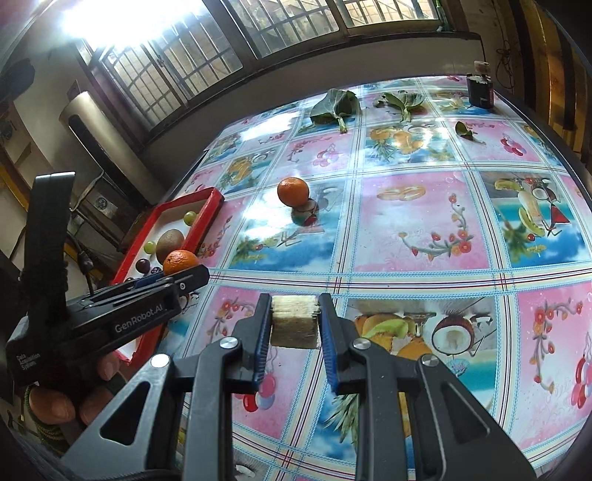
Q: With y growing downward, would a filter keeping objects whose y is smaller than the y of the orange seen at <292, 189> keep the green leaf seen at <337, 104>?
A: yes
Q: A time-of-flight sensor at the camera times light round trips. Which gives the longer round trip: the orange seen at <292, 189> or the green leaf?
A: the green leaf
